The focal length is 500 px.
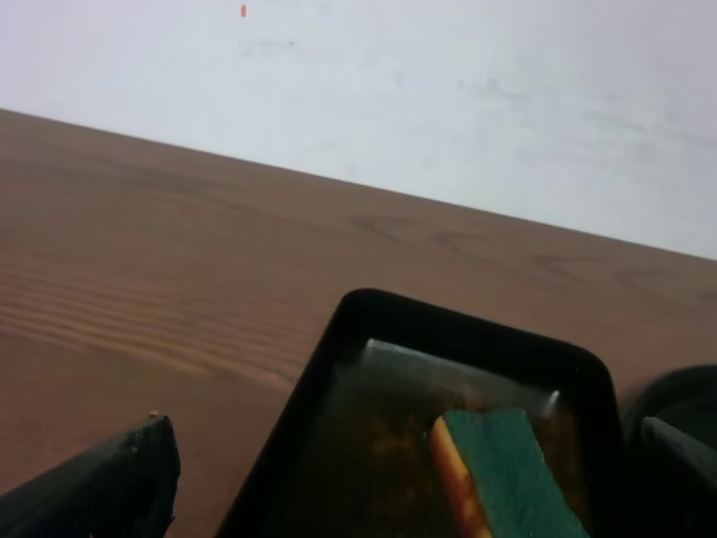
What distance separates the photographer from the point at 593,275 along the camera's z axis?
508 millimetres

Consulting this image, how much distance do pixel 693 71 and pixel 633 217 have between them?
0.173 metres

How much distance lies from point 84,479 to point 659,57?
602 millimetres

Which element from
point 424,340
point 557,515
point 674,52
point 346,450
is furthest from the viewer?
point 674,52

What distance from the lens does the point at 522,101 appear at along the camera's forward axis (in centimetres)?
53.2

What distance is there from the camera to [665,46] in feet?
1.590

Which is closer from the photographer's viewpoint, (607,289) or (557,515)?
(557,515)

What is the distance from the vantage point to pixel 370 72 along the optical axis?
54.0 cm

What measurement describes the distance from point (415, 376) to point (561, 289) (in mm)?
220

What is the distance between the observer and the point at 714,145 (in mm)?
526

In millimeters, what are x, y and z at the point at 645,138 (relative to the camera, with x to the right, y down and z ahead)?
(325, -148, 533)

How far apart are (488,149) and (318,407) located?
0.384 m

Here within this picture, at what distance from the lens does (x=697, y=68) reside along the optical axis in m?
0.490

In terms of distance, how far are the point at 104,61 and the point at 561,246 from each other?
0.560m

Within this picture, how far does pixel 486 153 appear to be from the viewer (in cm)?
56.6

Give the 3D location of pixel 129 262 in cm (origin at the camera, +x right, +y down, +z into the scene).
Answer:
(-17.9, -0.5, 40.5)

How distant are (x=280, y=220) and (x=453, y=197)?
0.221 meters

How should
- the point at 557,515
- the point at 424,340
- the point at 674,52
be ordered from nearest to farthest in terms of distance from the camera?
the point at 557,515 → the point at 424,340 → the point at 674,52

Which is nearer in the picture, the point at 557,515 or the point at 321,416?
the point at 557,515

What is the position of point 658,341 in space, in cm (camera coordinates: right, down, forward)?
(27.2, 6.6, 42.6)

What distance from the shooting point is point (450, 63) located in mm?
523

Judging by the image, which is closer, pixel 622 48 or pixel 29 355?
pixel 29 355

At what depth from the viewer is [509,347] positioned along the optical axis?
33.8cm
